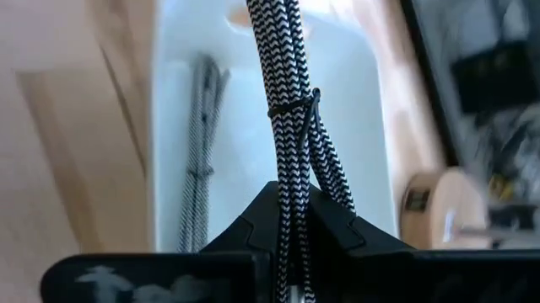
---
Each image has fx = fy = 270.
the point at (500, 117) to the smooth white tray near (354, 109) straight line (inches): 125.2
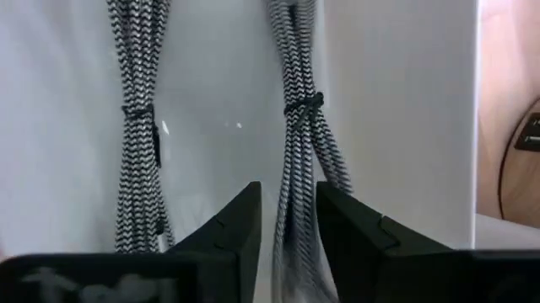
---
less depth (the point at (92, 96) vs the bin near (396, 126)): point at (92, 96)
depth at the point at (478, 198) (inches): 7.7
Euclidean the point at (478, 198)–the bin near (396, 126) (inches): 3.7
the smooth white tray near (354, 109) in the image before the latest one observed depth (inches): 7.5
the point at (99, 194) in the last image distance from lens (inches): 5.2
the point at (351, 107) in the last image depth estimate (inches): 6.0
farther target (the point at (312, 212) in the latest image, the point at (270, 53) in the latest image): point at (270, 53) in the latest image
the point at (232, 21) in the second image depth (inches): 5.2
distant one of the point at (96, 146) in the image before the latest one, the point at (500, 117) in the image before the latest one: point at (500, 117) in the image before the latest one
